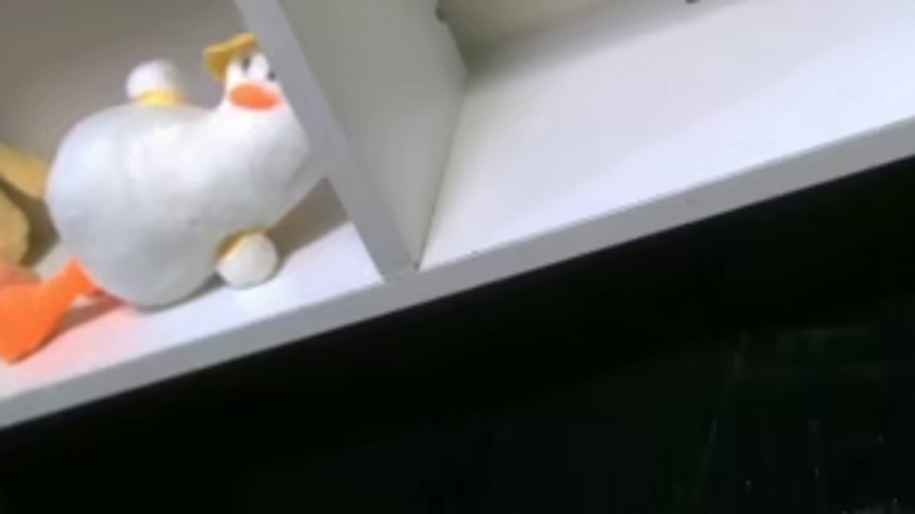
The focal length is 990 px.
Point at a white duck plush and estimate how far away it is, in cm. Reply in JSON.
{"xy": [179, 176], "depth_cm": 35.2}
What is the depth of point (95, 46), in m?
0.472
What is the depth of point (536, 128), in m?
0.390
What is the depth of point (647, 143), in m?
0.341
